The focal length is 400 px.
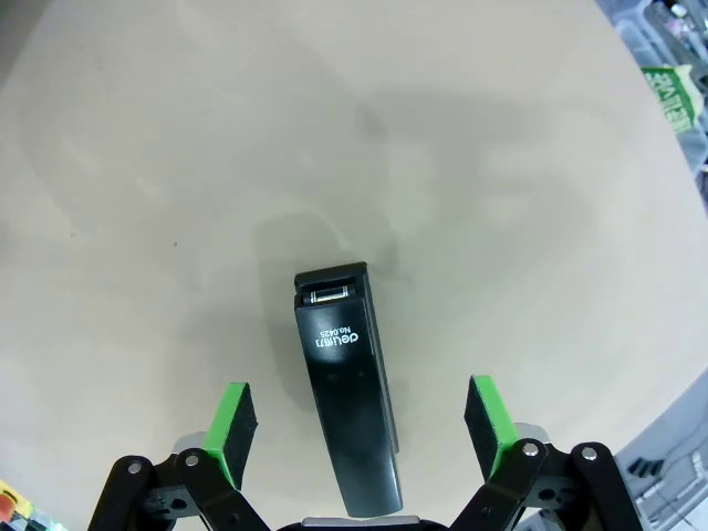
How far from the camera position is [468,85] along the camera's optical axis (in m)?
0.14

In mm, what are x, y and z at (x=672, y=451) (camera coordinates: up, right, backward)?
(-1079, 1907, -1689)

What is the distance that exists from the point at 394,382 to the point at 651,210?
6.44 inches

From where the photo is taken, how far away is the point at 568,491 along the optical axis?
0.08 m

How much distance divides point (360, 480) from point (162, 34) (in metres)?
0.21

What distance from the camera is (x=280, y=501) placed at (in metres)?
0.24

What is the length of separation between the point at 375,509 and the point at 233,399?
0.311 feet

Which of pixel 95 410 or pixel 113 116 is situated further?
pixel 95 410

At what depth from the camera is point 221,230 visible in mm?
164

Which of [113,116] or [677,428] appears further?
[677,428]

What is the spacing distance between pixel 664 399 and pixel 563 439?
92mm

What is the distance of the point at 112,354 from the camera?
7.37 inches

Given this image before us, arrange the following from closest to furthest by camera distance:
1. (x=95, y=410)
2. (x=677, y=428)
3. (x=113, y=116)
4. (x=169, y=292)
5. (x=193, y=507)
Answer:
(x=193, y=507)
(x=113, y=116)
(x=169, y=292)
(x=95, y=410)
(x=677, y=428)

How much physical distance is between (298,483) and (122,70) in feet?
0.81

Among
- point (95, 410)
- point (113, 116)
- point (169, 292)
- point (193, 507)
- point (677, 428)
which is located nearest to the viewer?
point (193, 507)

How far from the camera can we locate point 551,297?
183mm

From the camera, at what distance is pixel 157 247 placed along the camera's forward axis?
166 millimetres

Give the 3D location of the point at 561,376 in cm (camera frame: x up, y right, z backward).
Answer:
(-5.9, 11.8, -20.3)

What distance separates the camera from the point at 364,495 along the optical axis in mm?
161

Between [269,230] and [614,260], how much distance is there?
0.560 ft

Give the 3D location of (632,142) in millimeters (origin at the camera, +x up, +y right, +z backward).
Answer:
(63, 134, -154)

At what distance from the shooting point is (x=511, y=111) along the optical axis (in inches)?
5.85
